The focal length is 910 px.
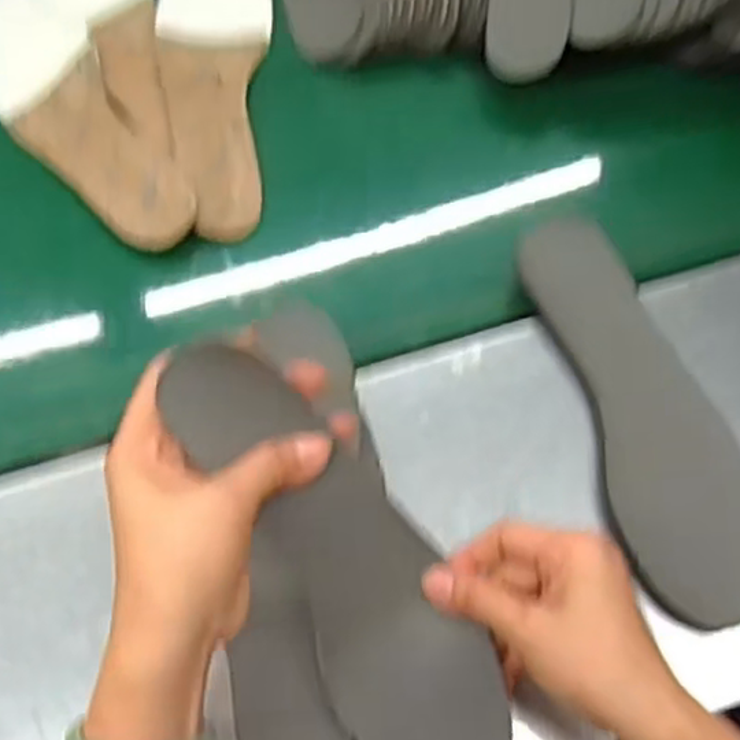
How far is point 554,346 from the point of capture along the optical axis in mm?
554

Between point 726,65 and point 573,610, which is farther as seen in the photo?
point 726,65

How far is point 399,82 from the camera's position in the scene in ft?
2.241

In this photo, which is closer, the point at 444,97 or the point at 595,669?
the point at 595,669

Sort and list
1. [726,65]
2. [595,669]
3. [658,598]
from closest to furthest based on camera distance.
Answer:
[595,669]
[658,598]
[726,65]

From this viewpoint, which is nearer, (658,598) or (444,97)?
(658,598)

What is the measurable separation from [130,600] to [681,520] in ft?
0.999

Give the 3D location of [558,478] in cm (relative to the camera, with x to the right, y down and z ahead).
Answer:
(10.8, 6.4, 51.4)

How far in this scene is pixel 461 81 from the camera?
0.686m

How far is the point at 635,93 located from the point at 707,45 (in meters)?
0.056

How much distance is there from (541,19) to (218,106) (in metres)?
0.229

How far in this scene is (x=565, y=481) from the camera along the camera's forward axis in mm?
513

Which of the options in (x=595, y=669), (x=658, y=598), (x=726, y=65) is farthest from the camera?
(x=726, y=65)

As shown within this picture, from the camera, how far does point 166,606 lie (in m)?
0.352

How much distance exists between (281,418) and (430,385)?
0.168 metres

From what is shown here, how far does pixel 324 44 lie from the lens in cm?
67.4

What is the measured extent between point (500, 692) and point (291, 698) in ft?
0.331

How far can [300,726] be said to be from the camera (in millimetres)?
428

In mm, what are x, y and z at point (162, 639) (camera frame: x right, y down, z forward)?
(-82, 108, 352)

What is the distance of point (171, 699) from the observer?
35.6cm

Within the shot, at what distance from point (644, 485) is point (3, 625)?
0.361 m

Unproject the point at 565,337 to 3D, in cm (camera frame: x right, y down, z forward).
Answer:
(11.8, -1.7, 54.8)

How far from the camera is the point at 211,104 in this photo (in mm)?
652
